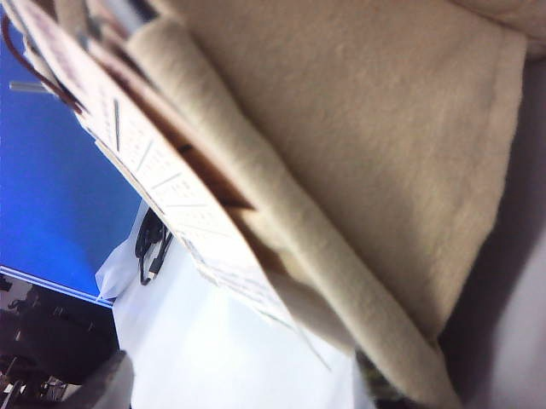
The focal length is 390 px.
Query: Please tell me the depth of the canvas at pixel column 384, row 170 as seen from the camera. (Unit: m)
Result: 0.094
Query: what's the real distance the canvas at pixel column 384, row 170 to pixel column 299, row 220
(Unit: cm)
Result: 2.8
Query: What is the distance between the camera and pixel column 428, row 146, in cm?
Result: 10.0
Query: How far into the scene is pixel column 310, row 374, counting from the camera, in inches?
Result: 6.4
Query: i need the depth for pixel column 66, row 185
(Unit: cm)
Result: 56.2
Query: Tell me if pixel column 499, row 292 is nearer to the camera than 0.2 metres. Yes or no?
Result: yes
